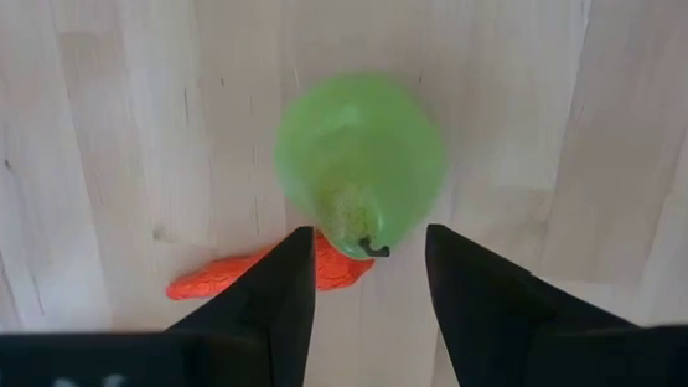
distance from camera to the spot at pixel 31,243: 0.28 meters
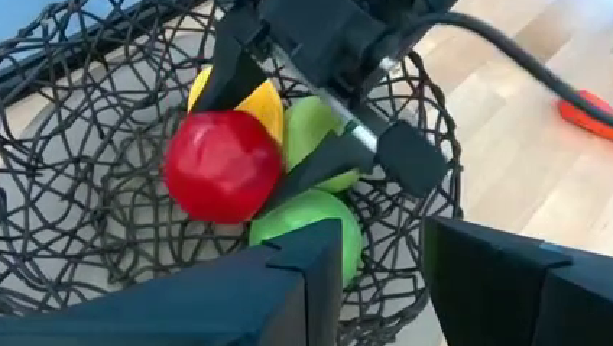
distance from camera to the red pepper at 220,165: 0.27 meters
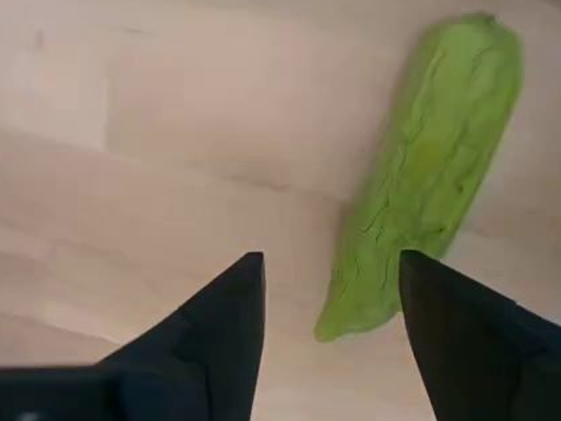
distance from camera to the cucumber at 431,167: 0.14 meters
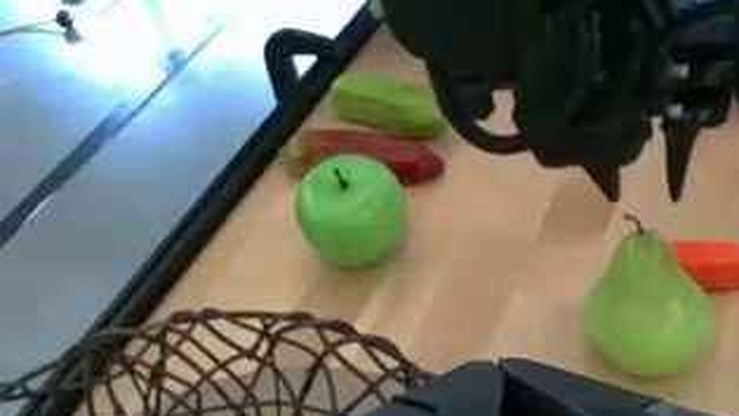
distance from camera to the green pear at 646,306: 0.46 meters
